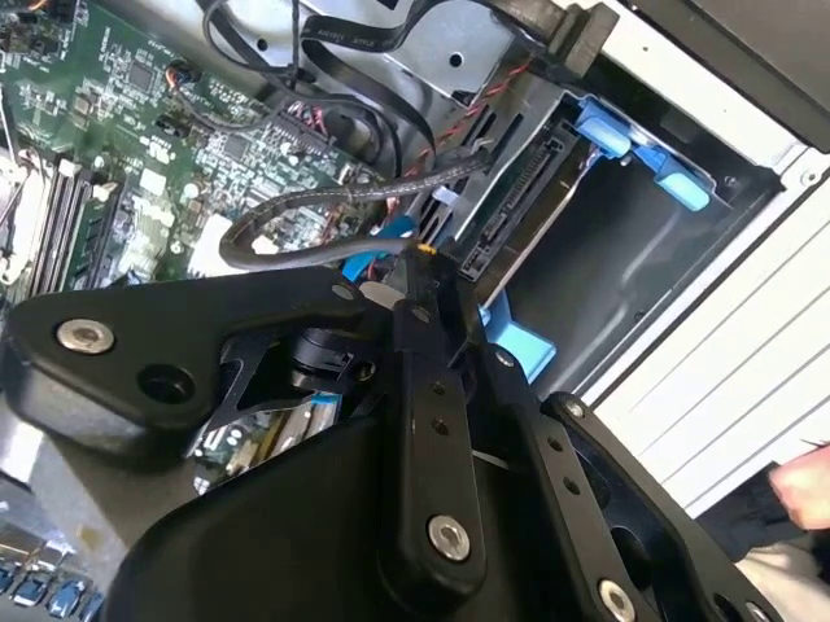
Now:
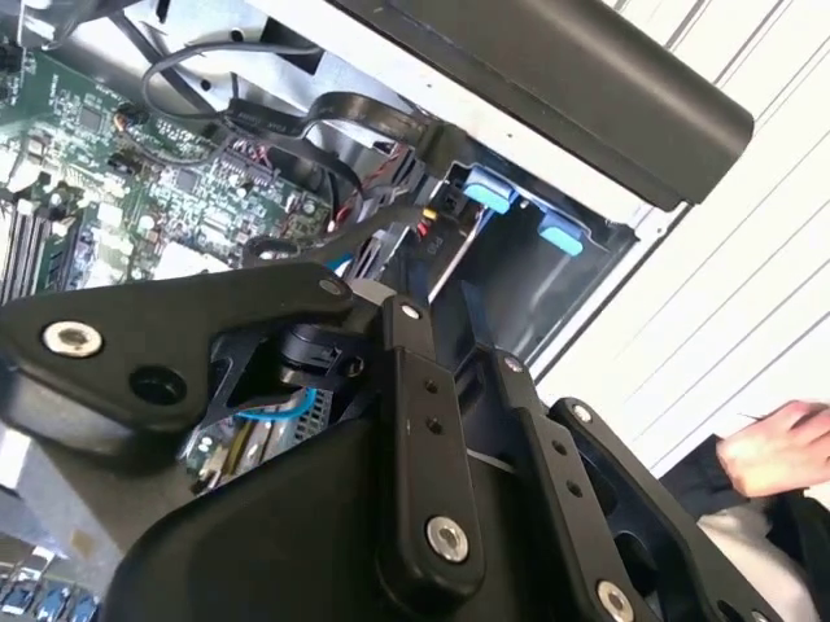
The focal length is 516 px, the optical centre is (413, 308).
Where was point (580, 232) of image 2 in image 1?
[704, 184]
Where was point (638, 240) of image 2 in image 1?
[783, 189]
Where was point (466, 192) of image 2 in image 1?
[579, 129]
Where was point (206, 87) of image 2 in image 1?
[263, 47]
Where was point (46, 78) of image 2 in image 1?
[97, 31]
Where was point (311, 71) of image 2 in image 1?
[390, 6]
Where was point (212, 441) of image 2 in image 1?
[241, 434]
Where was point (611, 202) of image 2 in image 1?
[756, 140]
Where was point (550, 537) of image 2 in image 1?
on the gripper
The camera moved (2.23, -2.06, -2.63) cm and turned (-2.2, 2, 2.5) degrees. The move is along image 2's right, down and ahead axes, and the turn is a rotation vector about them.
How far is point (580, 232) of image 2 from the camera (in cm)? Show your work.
Same point in image 1: (704, 184)
Lens distortion: small
With the camera's turn undone = (704, 184) rotated by (2.2, -2, -2.5) degrees = (678, 153)
Parallax in x = 678 - 580 = 98 px
Pixels from centre = 678 - 413 = 265 px
Depth = (focal length * move right - pixels from centre * move ahead) / parallax = (516 * 2.23 - 265 * (-2.63)) / 98 = (1150.68 - (-696.95)) / 98 = 1847.63 / 98 = 18.9 cm
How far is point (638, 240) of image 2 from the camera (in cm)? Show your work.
Same point in image 1: (783, 189)
Lens distortion: small
With the camera's turn undone = (783, 189) rotated by (2.2, -2, -2.5) degrees = (754, 156)
Parallax in x = 754 - 638 = 116 px
Pixels from centre = 754 - 413 = 341 px
Depth = (focal length * move right - pixels from centre * move ahead) / parallax = (516 * 2.23 - 341 * (-2.63)) / 116 = (1150.68 - (-896.83)) / 116 = 2047.51 / 116 = 17.7 cm
